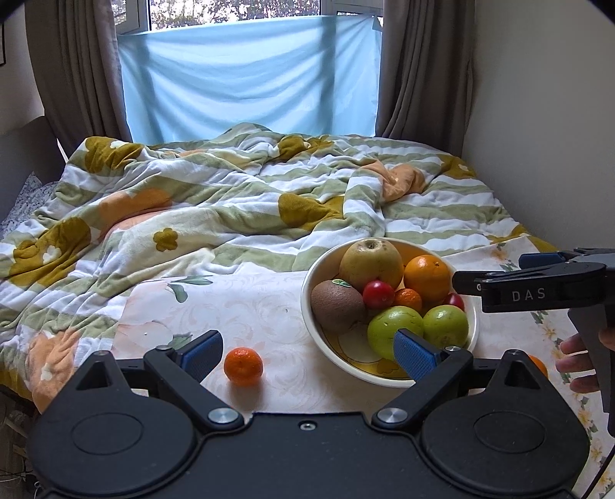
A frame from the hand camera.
Does a push to the right in the image carry the loose small orange mandarin at column 243, row 365 toward or away from the brown kiwi?
Answer: Toward.
Counting pixel columns from the left edge, does the loose small orange mandarin at column 243, row 365 sit in a lower-numbered column than the brown kiwi?
Answer: Yes.
